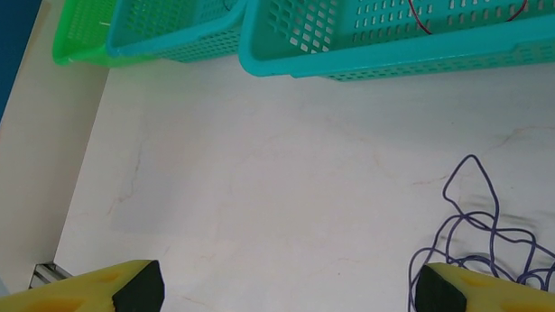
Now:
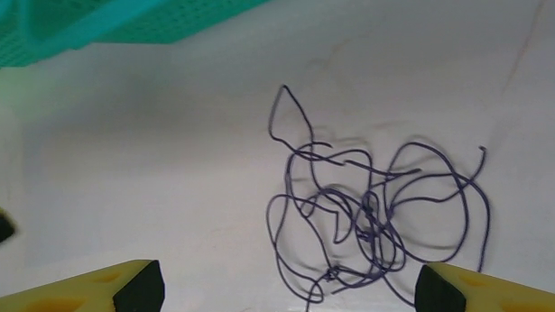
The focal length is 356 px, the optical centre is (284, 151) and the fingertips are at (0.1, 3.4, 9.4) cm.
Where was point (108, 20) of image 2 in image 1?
[342, 64]
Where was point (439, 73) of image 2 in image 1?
out of view
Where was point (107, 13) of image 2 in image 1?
[340, 58]
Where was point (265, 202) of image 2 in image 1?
[411, 250]
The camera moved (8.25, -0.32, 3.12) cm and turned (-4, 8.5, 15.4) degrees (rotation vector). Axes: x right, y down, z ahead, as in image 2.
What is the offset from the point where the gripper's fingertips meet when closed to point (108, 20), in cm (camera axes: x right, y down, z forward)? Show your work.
Same point in image 1: (342, 64)
Lens distortion: small
With the camera's turn undone = (342, 64) rotated by (4, -8.5, -15.4) degrees = (261, 33)
Disparity in x = 261 - 108 = 153 px
Pixels from centre = 261 - 284 = -23 px
Depth = (focal length * move right - pixels from centre * move ahead) / disparity = (356 * 8.25 - (-23) * 3.12) / 153 = (2937 - (-71.76)) / 153 = 3008.76 / 153 = 19.7 cm
Right of the camera: about -9.8 cm
Down from the camera: about -7.4 cm
From the fingertips = (right, down, depth) - fingertips = (-9.8, -7.4, 19.7) - (0.1, 3.4, 9.4) = (-9.9, -10.8, 10.3) cm
Between the fingers? no
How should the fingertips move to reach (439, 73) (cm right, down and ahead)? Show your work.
Same point in image 1: out of view, so can't triangulate
Estimated depth: about 20.2 cm
Right of the camera = (x - centre x) * depth / focal length = (439 - 284) * 20.2 / 356 = 8.8 cm
Down from the camera = (y - centre y) * depth / focal length = (73 - 151) * 20.2 / 356 = -4.4 cm
From the fingertips = (right, down, depth) - fingertips = (8.8, -4.4, 20.2) - (0.1, 3.4, 9.4) = (8.7, -7.8, 10.8) cm
Between the fingers? no
